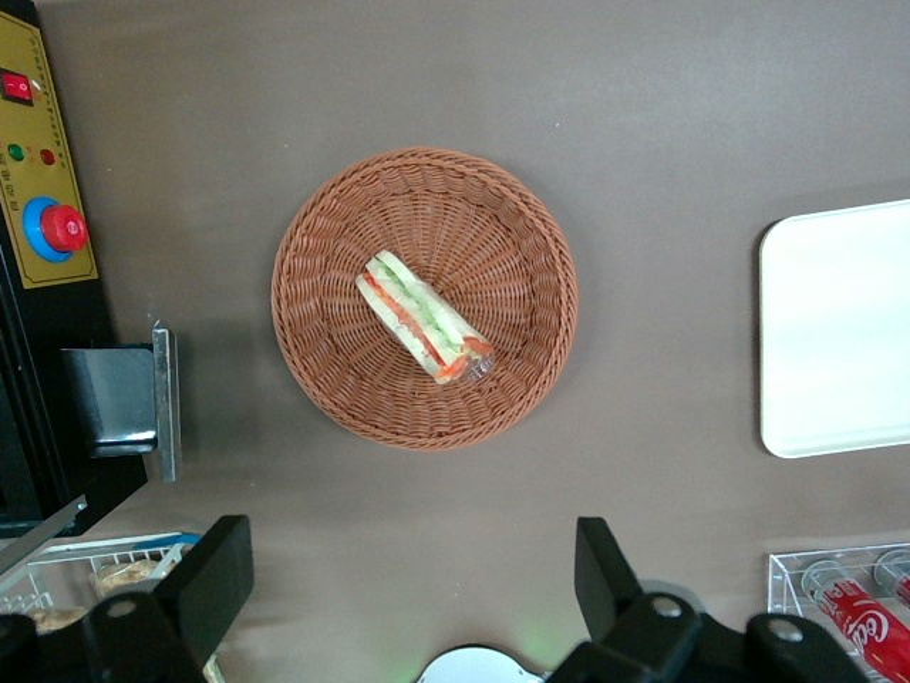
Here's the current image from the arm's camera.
- Tell me the x, y, z offset in millimeters from the gripper's fingertips to the sandwich, along camera axes x right, y down, z forward.
= (-19, -82, 324)
